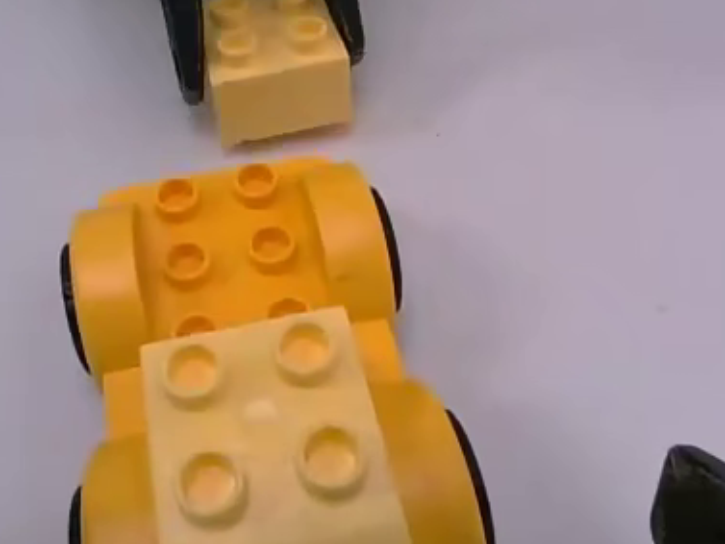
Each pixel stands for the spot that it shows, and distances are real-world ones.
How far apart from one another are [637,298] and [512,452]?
4.5 centimetres

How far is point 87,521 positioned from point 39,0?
171mm

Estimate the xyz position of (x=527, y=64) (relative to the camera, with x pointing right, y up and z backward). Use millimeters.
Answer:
(44, 55, -203)

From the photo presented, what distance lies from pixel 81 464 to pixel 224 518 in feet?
0.184

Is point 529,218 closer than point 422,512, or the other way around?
point 422,512

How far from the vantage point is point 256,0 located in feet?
0.592

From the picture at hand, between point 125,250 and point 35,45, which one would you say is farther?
point 35,45

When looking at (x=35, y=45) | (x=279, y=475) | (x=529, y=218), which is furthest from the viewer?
(x=35, y=45)

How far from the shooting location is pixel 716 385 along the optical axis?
0.154 m

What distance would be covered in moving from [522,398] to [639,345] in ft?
0.090

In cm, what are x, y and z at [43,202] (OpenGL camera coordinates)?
(-7.6, 1.6, -17.3)

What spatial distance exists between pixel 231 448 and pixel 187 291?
0.042m

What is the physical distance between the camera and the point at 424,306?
16.1cm

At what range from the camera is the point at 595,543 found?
137mm

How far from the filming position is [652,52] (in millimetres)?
206

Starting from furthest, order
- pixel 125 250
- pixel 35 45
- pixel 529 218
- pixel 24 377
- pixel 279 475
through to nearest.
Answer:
pixel 35 45 → pixel 529 218 → pixel 24 377 → pixel 125 250 → pixel 279 475

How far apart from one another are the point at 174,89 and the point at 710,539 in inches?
6.20

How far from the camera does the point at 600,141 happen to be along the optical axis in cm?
18.8

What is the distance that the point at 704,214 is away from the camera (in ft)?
0.580

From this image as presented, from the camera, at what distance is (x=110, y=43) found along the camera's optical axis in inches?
8.02

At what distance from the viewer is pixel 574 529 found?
0.138 meters

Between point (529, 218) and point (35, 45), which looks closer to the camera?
point (529, 218)

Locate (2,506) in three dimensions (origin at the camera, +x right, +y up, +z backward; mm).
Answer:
(-66, -43, -134)
